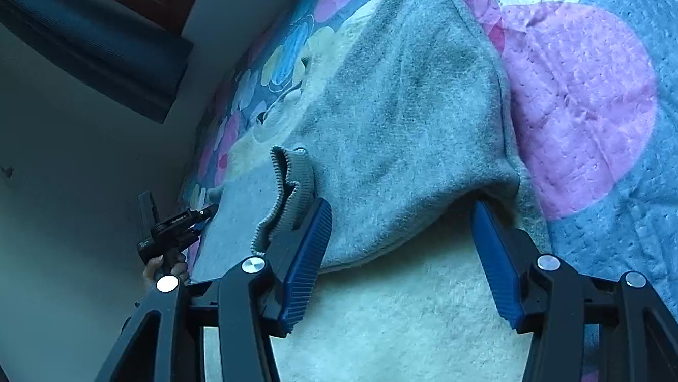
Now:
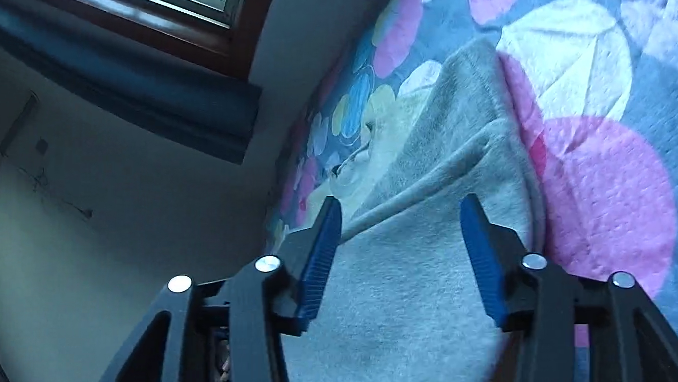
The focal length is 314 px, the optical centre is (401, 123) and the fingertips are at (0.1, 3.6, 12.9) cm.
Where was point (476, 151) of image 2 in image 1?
[431, 29]
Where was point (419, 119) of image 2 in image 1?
[365, 27]
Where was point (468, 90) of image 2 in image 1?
out of view
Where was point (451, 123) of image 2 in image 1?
[401, 18]
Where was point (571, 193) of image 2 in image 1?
[537, 57]
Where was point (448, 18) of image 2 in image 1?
out of view
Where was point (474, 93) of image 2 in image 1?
out of view
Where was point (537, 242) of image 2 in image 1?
[505, 115]
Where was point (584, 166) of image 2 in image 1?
[547, 36]
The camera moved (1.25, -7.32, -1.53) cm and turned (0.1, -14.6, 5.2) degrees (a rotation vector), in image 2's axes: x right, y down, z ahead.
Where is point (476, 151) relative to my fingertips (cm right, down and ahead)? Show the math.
Same point in image 1: (431, 29)
Lens distortion: small
Without the rotation = (431, 29) rotated by (-0.1, 14.6, -5.2) degrees = (506, 18)
Disparity in y = 18 - 151 = -133 px
Pixels from centre = 18 - 123 = -105 px
Depth = (focal length * move down - pixels from centre * move ahead) / disparity = (314 * (-7.32) - (-105) * (-1.53)) / (-133) = (-2298.48 - 160.65) / (-133) = -2459.13 / (-133) = 18.5 cm
Right of the camera = (x - centre x) * depth / focal length = (476 - 401) * 18.5 / 314 = 4.4 cm
Down from the camera = (y - centre y) * depth / focal length = (151 - 123) * 18.5 / 314 = 1.6 cm
Offset = (right, down, depth) - fingertips = (4.4, 1.6, 18.5) - (0.1, 3.6, 12.9) = (4.3, -2.0, 5.6) cm
If I closed now, would that point be between the fingertips? no
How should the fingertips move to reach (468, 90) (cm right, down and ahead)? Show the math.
Same point in image 1: out of view, so can't triangulate
Estimated depth ≈ 20.1 cm
Right of the camera = (x - centre x) * depth / focal length = (468 - 401) * 20.1 / 314 = 4.3 cm
Down from the camera = (y - centre y) * depth / focal length = (90 - 123) * 20.1 / 314 = -2.1 cm
Offset = (right, down, depth) - fingertips = (4.3, -2.1, 20.1) - (0.1, 3.6, 12.9) = (4.2, -5.7, 7.2) cm
If I closed now, would that point be between the fingertips? no
